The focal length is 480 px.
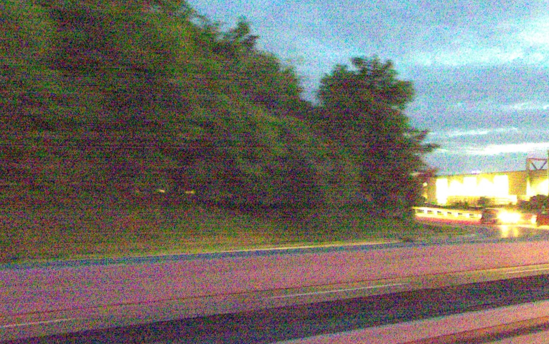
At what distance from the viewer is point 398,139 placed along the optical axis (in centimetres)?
2899

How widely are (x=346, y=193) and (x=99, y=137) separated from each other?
1161 cm

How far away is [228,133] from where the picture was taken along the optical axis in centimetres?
2105

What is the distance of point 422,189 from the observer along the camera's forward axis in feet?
103

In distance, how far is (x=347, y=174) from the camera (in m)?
23.7

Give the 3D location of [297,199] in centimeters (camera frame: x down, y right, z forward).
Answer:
(128, 114, 2316)

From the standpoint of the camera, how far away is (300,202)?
23129mm

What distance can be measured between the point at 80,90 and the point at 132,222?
5.18 metres

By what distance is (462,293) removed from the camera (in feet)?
25.8

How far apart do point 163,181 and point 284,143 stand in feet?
23.7

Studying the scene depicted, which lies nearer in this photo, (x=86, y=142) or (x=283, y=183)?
(x=86, y=142)

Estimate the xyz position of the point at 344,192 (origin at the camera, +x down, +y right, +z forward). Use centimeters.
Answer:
(96, 348, 2381)

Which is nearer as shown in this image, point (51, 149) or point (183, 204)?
point (51, 149)

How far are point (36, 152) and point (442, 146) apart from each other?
77.4ft

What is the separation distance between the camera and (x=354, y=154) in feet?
93.9

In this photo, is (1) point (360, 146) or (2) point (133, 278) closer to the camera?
(2) point (133, 278)

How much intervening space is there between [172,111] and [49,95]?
14.3 ft

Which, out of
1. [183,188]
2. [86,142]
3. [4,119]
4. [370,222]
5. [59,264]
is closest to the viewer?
[59,264]

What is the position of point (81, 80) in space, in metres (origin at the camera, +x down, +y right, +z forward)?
(-3.44, -7.58, 19.72)

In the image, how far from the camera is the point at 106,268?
12.8 m

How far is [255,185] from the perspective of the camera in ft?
71.7

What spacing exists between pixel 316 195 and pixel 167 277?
12663 mm

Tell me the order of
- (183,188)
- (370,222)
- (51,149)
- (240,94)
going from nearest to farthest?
(51,149), (183,188), (240,94), (370,222)
